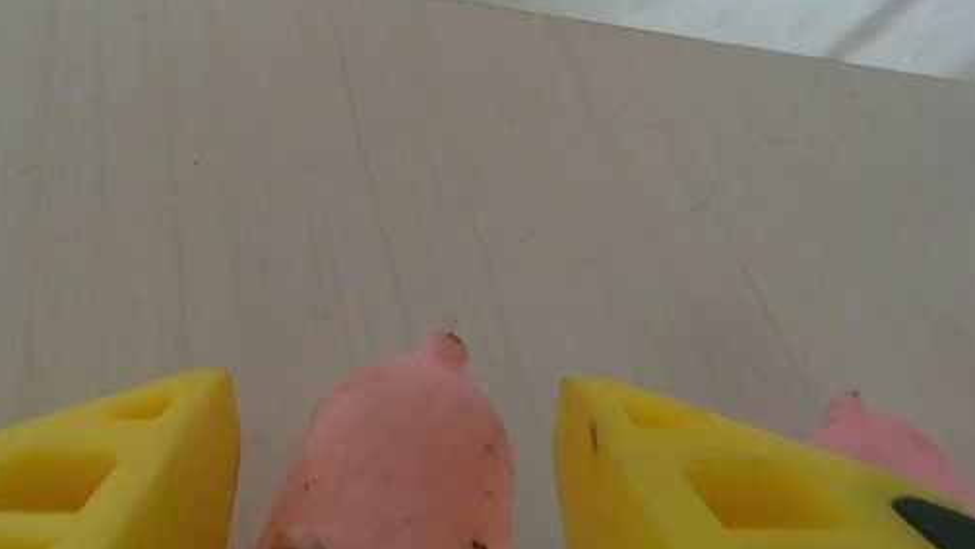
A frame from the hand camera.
[request] How far would my fingertips travel in a straight line to get to the pink pig at (384, 544)?
[reply] 0.017m
